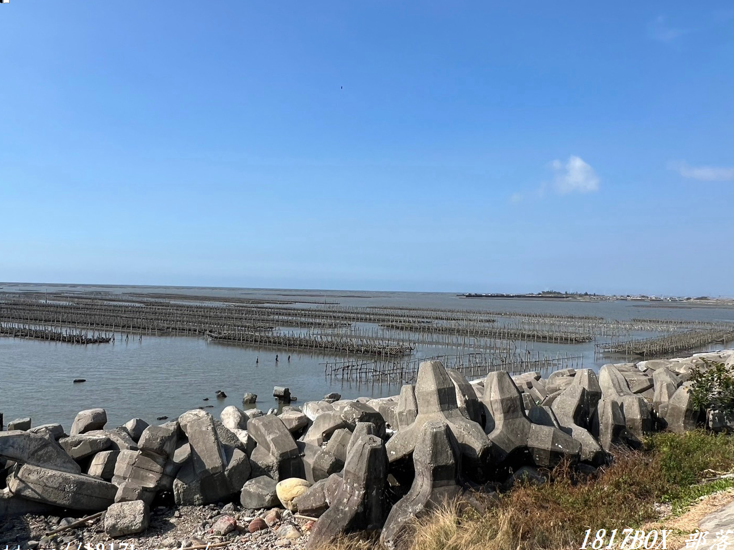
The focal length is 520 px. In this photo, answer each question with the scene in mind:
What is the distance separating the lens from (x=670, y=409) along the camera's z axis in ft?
34.5

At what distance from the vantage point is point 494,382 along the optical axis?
818cm

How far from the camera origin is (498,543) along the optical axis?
5258 mm

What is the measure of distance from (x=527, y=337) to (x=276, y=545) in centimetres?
4205

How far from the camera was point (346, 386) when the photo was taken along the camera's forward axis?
2375 cm

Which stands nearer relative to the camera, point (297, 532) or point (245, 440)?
point (297, 532)

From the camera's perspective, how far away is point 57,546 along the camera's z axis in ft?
21.5

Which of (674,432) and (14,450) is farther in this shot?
(674,432)

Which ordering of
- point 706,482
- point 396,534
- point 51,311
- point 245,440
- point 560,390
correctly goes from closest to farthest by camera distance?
1. point 396,534
2. point 706,482
3. point 245,440
4. point 560,390
5. point 51,311

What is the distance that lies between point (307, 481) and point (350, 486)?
5.88ft

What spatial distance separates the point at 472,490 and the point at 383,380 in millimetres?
18923

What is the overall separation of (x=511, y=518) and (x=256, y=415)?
8.45m

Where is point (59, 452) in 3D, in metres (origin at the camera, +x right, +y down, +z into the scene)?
(-4.70, 2.73, 7.97)

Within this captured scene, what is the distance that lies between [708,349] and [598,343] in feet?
25.9

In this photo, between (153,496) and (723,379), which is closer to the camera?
(153,496)

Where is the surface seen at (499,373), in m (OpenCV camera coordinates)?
(2.13, 1.58, 8.27)

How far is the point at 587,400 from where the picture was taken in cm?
939

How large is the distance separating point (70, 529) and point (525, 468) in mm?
6308

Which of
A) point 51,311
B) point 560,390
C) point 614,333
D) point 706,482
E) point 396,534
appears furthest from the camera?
point 51,311

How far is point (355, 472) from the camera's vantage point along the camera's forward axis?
20.7ft

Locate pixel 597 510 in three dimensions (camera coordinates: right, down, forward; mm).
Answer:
(2818, 2877, 6254)

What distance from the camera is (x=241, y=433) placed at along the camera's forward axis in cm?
960

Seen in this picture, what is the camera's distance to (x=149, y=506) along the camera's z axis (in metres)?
7.55
